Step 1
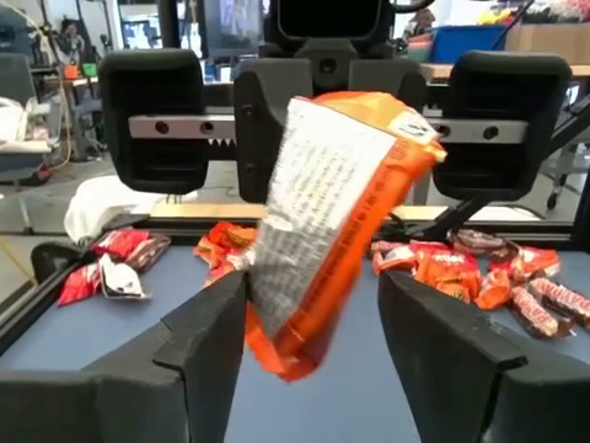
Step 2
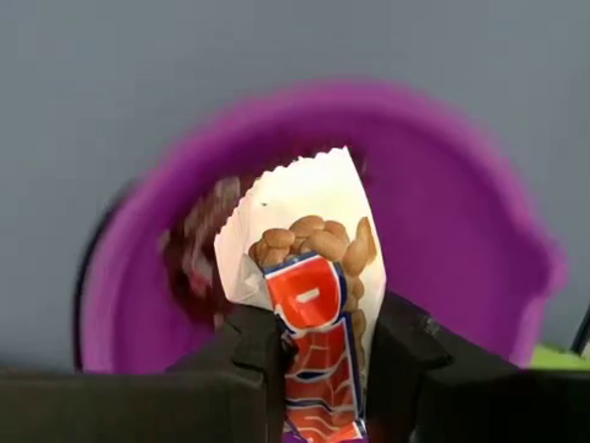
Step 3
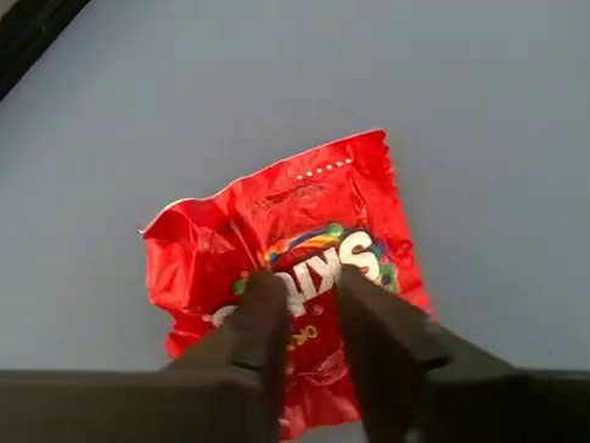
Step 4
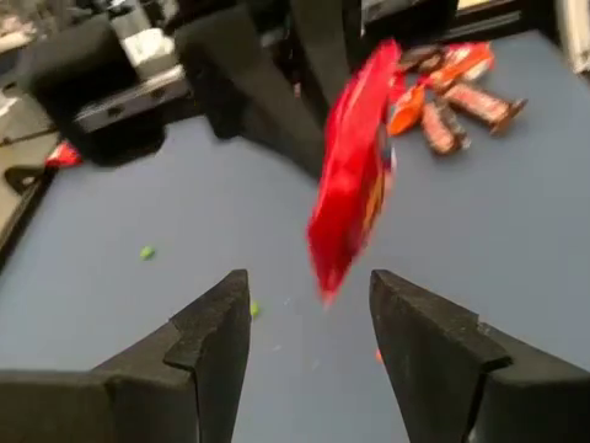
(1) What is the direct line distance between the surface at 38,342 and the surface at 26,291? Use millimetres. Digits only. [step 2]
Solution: 33
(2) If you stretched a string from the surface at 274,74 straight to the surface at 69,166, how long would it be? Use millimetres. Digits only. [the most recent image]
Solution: 598
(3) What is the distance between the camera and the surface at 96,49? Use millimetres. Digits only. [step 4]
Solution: 141
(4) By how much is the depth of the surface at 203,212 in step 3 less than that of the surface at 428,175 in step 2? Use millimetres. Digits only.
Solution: 79
